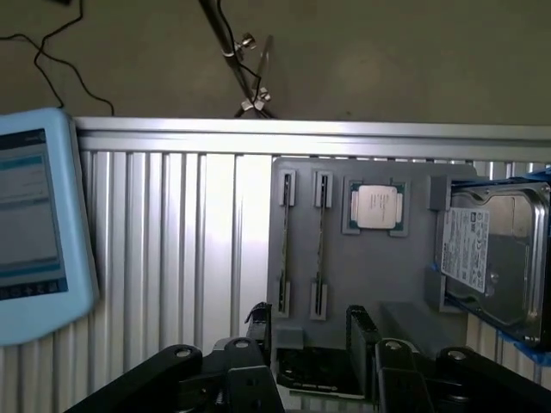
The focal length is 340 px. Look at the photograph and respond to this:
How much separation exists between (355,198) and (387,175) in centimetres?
4.4

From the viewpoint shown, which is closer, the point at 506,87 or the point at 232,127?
the point at 232,127

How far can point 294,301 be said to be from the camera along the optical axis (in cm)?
34.8

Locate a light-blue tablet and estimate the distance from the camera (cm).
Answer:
[34,224], 33.2 cm

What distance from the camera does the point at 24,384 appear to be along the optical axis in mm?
373

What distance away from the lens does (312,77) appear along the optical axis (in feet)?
3.856

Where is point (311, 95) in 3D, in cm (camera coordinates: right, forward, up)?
(12.6, 117.5, 40.0)

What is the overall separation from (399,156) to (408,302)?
15.0 cm

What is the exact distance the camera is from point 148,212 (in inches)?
14.39

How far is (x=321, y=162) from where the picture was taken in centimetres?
34.9

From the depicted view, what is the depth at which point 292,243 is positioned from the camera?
1.147ft

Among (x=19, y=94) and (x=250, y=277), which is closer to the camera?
(x=250, y=277)

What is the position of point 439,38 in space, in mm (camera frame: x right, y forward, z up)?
(570, 1163, 597)

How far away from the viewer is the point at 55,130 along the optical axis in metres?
0.326

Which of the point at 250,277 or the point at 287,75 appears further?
the point at 287,75

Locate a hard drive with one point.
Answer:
(492, 254)

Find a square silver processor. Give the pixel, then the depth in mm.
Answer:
(376, 207), 332 mm

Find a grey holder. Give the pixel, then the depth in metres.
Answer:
(379,275), 0.345 metres

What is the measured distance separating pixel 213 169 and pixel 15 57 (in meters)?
1.339

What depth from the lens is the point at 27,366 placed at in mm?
373

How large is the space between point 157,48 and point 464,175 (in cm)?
118.6
